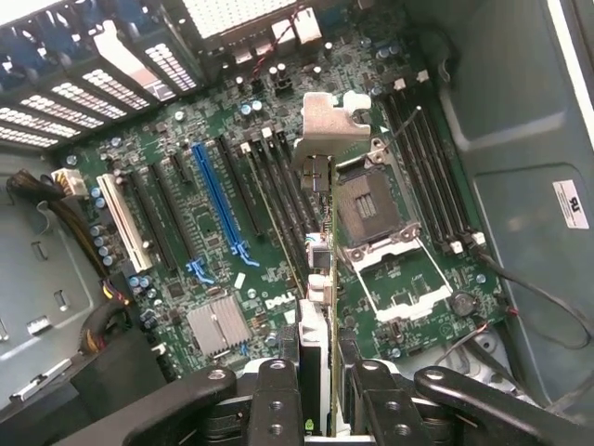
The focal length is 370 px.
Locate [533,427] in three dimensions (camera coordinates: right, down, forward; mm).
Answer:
(51, 43, 77)

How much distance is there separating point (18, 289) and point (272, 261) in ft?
0.593

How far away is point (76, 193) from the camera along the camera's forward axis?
29.4 centimetres

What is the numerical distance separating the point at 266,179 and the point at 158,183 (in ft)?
0.299

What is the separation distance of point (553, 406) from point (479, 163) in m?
0.184

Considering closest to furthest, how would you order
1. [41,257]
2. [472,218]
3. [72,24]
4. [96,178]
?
1. [72,24]
2. [41,257]
3. [96,178]
4. [472,218]

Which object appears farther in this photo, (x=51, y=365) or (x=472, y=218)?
(x=472, y=218)

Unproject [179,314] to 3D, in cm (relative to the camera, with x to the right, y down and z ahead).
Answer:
(-10.3, 7.7, 32.3)

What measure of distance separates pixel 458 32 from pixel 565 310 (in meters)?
0.211

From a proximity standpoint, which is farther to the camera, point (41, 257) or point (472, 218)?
point (472, 218)

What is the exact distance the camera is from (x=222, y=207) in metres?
0.309

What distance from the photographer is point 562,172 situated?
21.2 centimetres

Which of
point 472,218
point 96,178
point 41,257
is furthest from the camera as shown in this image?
point 472,218

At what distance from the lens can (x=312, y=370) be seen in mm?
133

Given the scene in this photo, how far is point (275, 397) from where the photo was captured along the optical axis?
0.087 meters

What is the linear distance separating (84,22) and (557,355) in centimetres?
39.3

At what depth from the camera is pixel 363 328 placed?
327 mm

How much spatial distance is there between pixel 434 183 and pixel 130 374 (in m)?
0.286

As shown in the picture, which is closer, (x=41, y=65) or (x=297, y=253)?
(x=41, y=65)

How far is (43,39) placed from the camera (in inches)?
7.46

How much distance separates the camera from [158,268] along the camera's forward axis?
0.320m

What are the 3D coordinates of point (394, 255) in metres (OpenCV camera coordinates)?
(0.084, 0.023, 0.312)

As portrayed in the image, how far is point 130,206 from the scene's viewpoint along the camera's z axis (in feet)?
1.033
